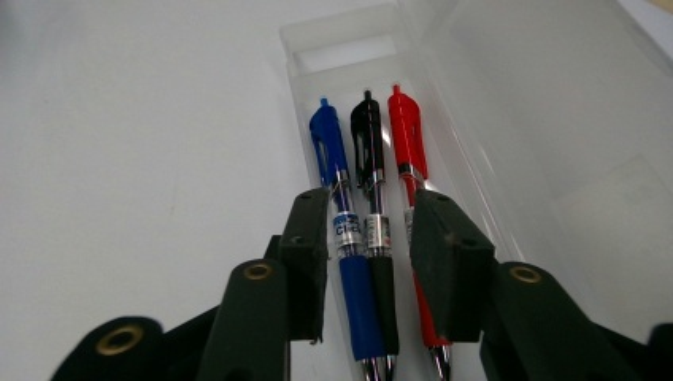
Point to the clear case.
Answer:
(443,102)

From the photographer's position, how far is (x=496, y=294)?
66 millimetres

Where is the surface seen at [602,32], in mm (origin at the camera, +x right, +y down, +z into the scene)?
(161, -95, 206)

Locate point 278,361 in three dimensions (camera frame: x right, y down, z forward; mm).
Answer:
(-8, 24, 48)

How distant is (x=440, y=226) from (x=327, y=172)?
0.314 feet

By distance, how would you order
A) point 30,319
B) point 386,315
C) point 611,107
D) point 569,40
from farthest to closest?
point 569,40
point 611,107
point 30,319
point 386,315

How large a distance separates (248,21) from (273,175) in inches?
4.95

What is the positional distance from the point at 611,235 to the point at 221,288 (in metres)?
0.179

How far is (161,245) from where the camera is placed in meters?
0.170

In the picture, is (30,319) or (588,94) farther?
(588,94)

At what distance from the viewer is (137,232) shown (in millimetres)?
174

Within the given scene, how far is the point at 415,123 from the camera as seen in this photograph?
7.08 inches

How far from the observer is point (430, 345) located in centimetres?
13.5

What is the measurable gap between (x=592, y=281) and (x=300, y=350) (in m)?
0.128

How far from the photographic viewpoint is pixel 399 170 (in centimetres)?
16.9

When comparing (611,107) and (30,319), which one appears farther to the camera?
(611,107)

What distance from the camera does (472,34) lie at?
21.5 cm

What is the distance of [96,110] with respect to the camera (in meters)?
0.214
